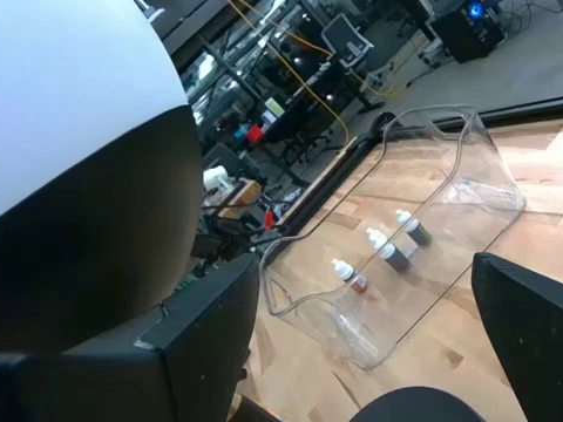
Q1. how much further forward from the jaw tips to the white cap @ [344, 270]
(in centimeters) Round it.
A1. Approx. 30 cm.

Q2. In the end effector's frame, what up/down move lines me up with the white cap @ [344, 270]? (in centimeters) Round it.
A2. 17 cm down.

